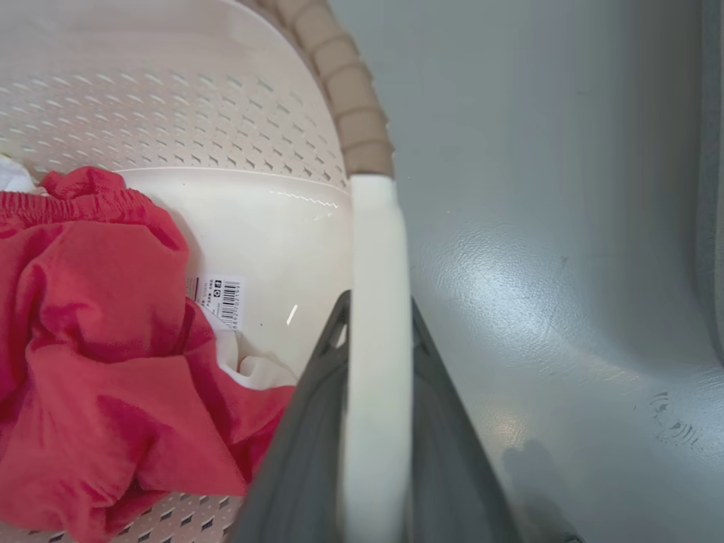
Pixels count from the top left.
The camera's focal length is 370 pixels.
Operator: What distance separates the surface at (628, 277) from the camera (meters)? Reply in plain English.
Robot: Roughly 0.315 m from the viewpoint.
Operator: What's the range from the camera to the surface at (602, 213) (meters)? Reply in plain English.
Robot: Approximately 0.320 m.
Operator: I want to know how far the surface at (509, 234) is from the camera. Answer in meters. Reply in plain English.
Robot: Around 0.337 m.
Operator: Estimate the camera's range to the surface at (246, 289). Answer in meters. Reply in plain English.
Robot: The depth is 0.217 m.
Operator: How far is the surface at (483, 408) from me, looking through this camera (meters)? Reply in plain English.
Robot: Somewhere near 0.346 m.
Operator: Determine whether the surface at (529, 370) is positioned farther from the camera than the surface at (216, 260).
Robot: Yes.
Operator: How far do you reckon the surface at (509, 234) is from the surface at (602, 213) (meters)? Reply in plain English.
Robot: I'd say 0.079 m.
